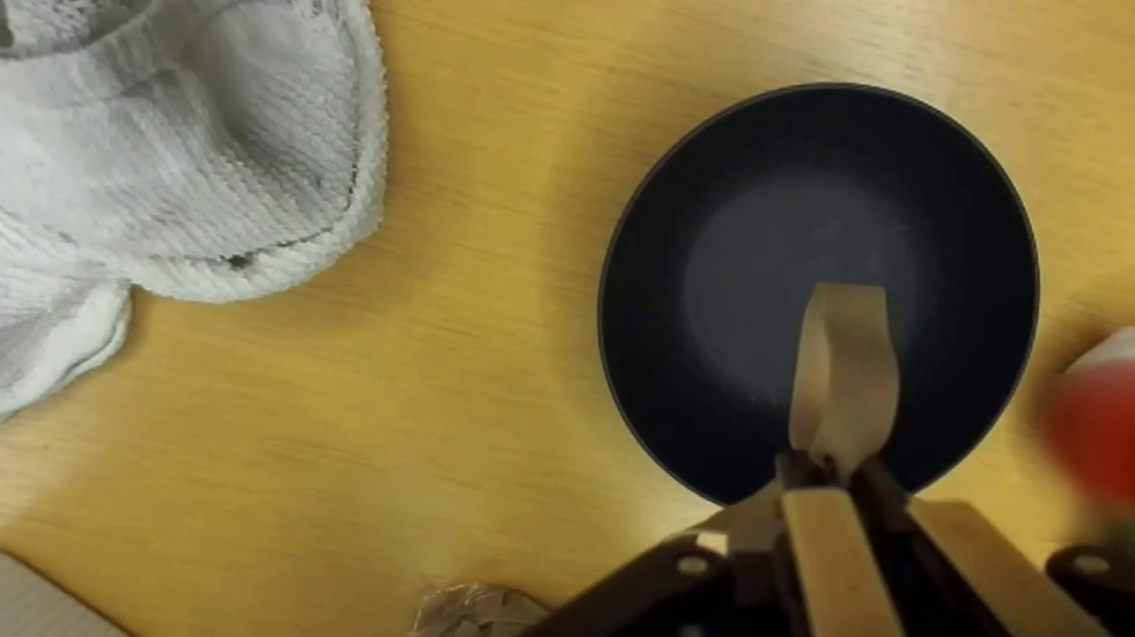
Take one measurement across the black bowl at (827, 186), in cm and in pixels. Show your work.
Physical size: about 16.8 cm
Edges: (599, 305), (1038, 275)
Size in the image = sqrt((1038 - 599)^2 + (305 - 275)^2) = 440 px
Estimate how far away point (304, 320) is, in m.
0.374
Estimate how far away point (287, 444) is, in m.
0.391
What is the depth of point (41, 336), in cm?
35.7
